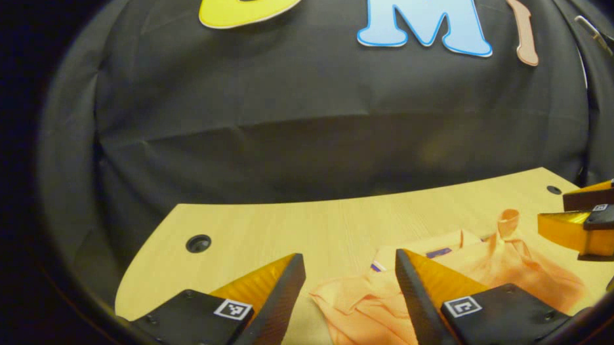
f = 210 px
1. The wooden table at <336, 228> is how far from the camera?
362 mm.
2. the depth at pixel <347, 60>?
378 mm.
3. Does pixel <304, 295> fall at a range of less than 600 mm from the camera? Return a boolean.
True
